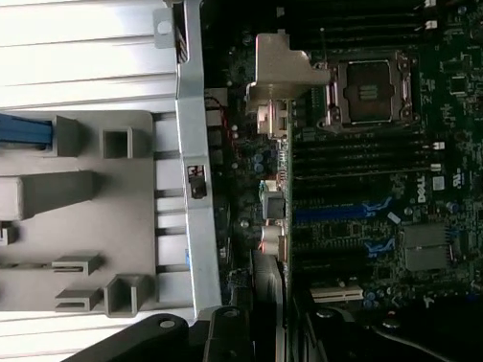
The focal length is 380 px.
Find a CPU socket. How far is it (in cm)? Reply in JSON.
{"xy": [368, 90], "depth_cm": 36.8}
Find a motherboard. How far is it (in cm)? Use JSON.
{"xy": [398, 147], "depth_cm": 37.3}
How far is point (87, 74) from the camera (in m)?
0.384
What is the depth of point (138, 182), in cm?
38.6
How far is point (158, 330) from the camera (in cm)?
9.5
